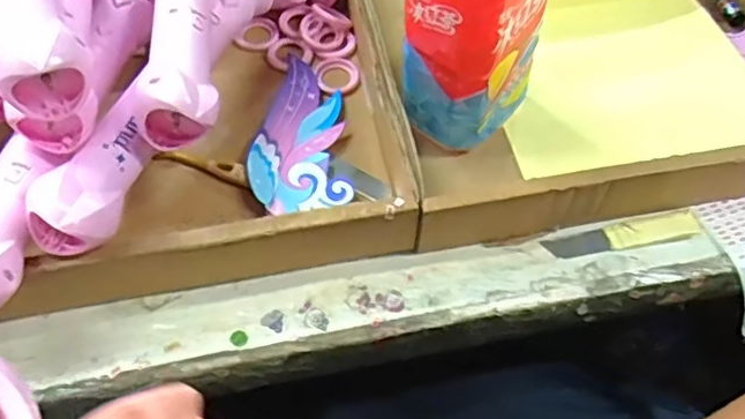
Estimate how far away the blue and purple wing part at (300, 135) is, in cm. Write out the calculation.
Endpoints: (294, 56), (294, 212)
Actual size ≈ 11.8 cm
Apparent size = 212 − 56 = 156 px
Focal length ≈ 680 px
Depth = focal length × actual size / apparent size = 680 × 11.8 / 156 = 51.4 cm
